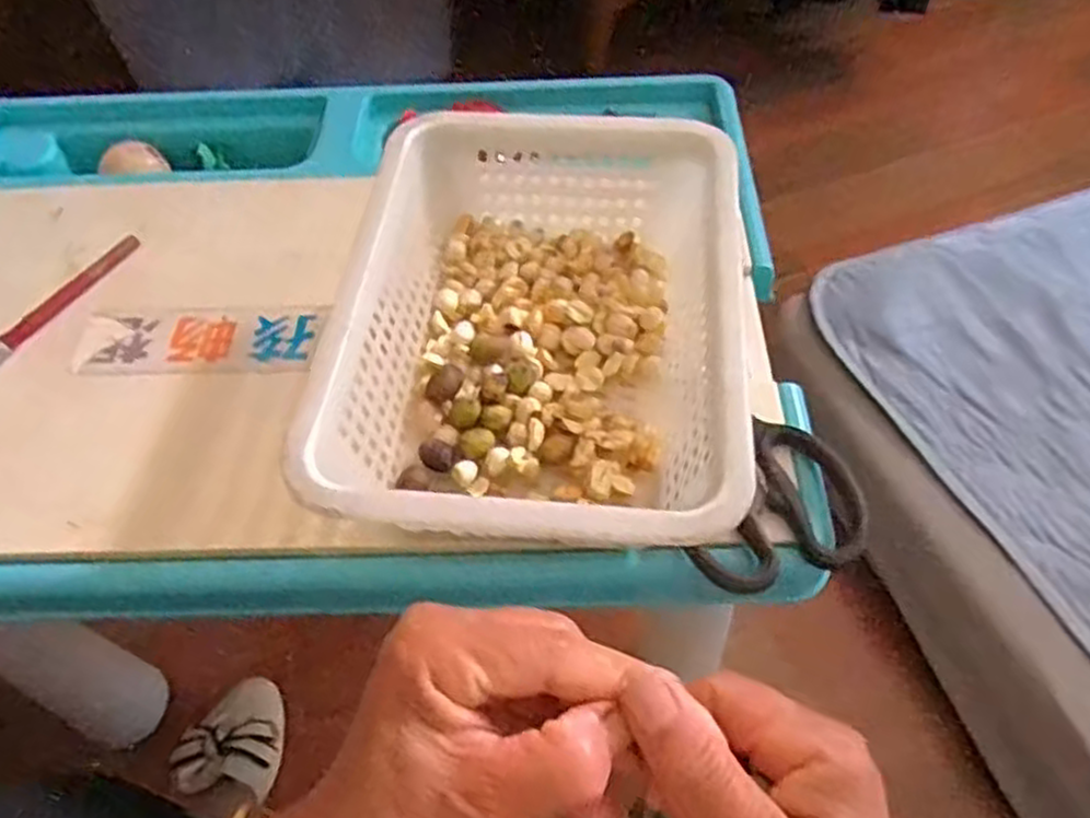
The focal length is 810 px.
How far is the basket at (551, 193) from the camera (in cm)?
42.1
